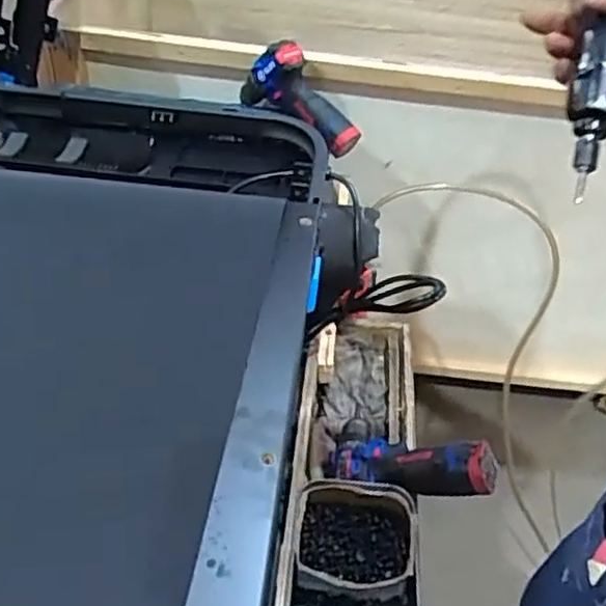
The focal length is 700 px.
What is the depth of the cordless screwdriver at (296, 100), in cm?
110.5
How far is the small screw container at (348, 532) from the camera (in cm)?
73.8
